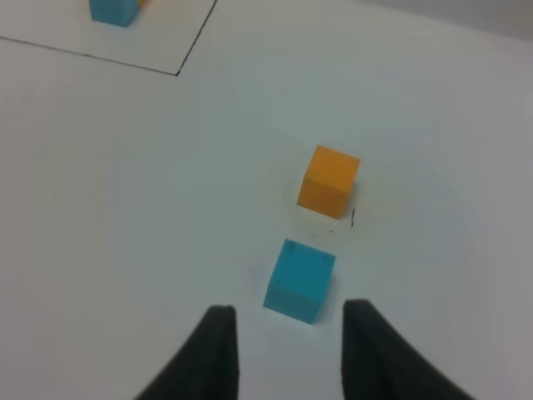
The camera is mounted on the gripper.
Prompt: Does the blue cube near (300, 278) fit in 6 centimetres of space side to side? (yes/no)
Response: yes

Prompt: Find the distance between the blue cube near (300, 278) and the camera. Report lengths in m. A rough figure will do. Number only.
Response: 0.36

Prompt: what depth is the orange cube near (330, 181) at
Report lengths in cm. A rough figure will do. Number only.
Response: 42

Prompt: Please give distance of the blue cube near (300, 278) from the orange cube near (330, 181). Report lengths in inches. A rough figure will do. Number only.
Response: 4

